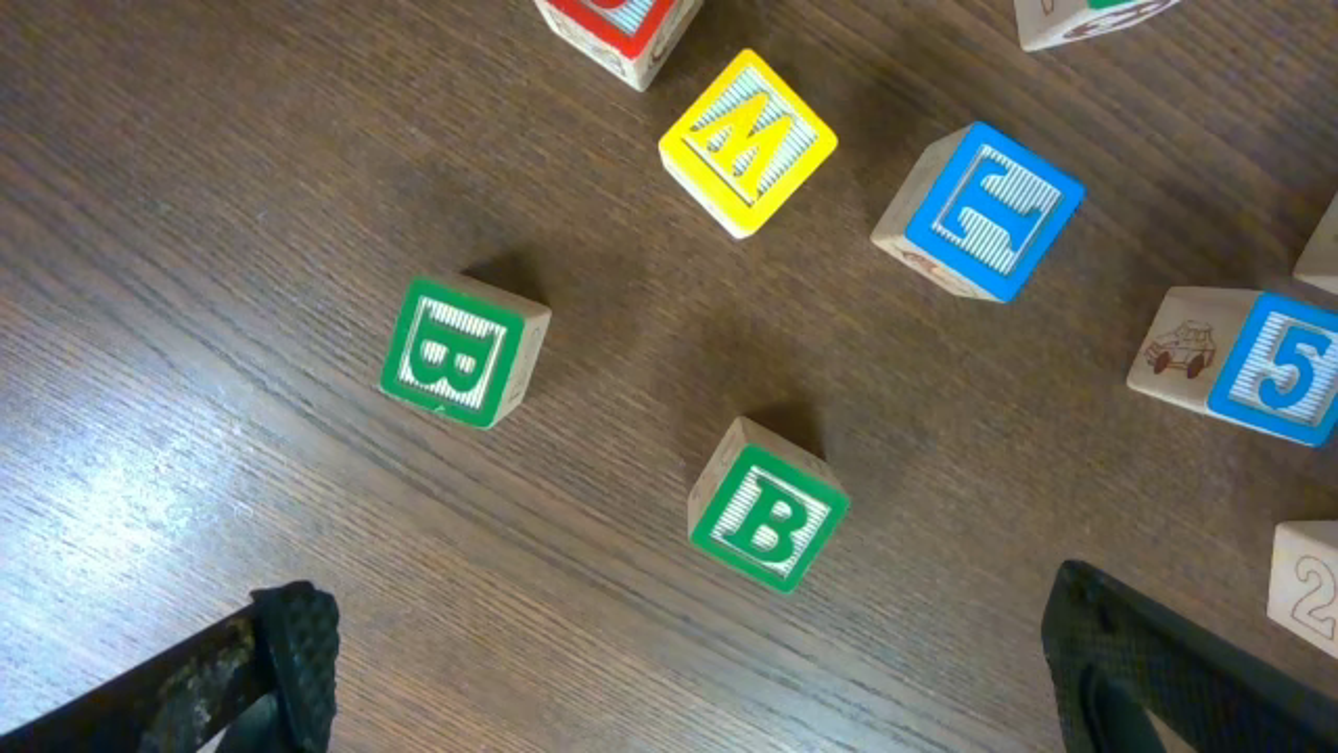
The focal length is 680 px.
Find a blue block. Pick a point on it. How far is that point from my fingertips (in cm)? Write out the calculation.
Where the fingertips would meet: at (662, 618), depth: about 9.5 cm
Blue block: at (1276, 390), depth: about 15.6 cm
Forward = object depth - fingertip depth = 15.6 - 9.5 = 6.1 cm
Right of the fingertips: about 14.2 cm
Down from the fingertips: about -3.1 cm
Straight-line distance = sqrt(forward^2 + right^2 + down^2) = sqrt(6.1^2 + 14.2^2 + (-3.1)^2) = 15.8 cm
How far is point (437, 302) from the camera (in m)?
0.16
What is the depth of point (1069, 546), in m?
0.20
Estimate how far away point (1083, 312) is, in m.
0.19
